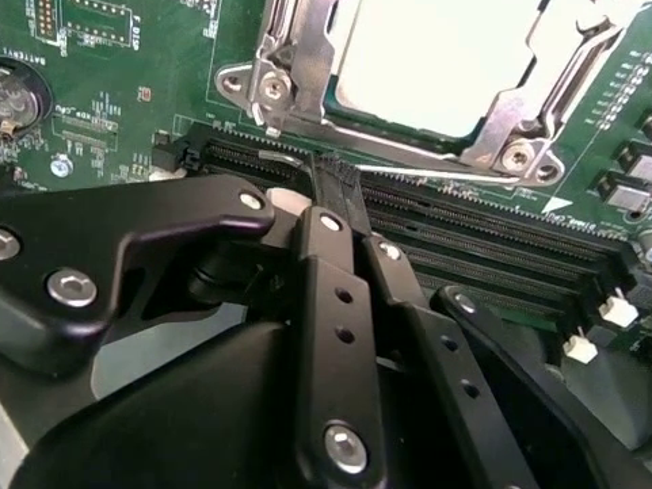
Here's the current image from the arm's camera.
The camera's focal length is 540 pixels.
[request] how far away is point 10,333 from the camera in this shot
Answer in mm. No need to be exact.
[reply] 68 mm
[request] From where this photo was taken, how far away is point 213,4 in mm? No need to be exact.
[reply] 135 mm
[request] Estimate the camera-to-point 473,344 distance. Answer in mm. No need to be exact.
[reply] 117 mm
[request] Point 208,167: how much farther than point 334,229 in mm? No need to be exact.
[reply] 38 mm
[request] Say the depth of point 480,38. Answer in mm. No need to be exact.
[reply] 129 mm
